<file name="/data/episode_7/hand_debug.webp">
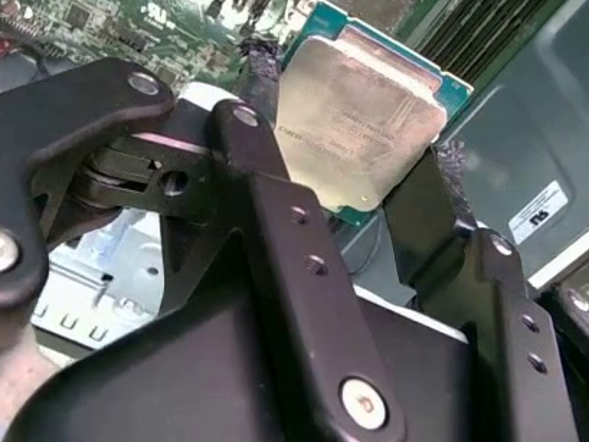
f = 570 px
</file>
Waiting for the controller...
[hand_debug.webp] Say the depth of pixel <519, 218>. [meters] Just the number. 0.261
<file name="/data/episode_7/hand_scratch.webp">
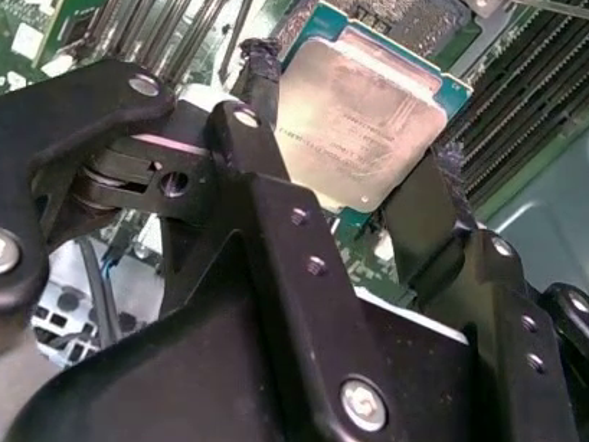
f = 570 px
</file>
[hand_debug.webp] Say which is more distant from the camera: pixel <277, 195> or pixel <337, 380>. pixel <277, 195>
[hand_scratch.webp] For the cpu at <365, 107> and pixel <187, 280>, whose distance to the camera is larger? cpu at <365, 107>
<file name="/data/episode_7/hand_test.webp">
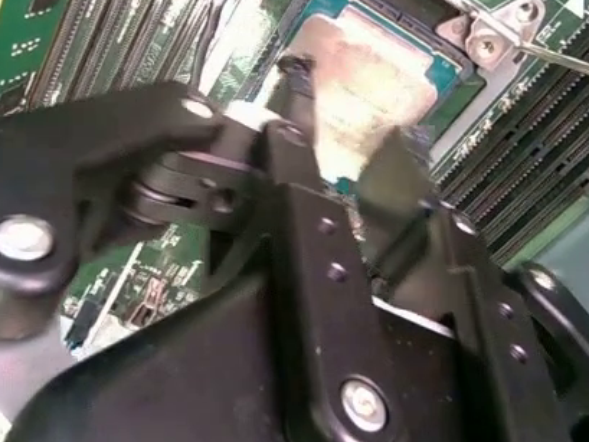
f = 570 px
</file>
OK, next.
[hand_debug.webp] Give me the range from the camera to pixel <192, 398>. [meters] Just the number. 0.062
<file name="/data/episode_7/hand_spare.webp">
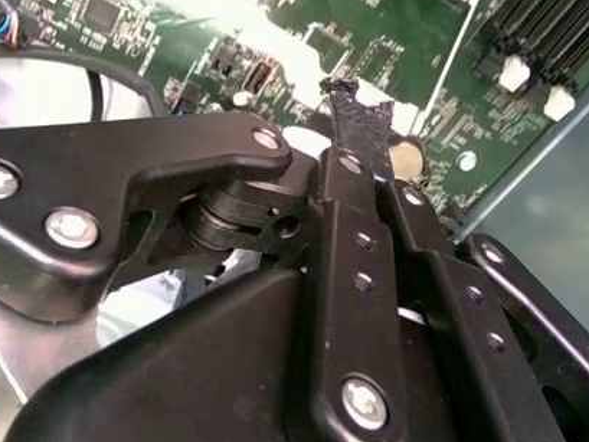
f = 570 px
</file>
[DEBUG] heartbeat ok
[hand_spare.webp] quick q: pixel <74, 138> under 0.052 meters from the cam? no
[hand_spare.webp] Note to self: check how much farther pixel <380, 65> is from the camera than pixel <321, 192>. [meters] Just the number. 0.093
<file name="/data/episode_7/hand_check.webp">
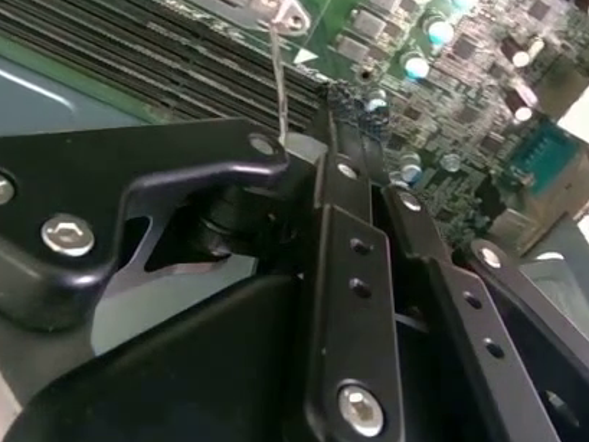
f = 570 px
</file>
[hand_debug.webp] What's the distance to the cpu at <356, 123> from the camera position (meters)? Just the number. 0.140
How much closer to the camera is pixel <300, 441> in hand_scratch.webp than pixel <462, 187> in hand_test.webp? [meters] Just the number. 0.117
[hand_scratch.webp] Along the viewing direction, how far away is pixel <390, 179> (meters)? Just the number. 0.153
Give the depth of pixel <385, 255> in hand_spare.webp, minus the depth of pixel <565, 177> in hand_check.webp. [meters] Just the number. -0.116
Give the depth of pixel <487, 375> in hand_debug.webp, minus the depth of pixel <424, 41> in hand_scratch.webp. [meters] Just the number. -0.103
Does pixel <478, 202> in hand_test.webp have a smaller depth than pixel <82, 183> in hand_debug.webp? no
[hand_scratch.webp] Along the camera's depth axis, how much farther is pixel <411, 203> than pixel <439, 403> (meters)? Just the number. 0.069
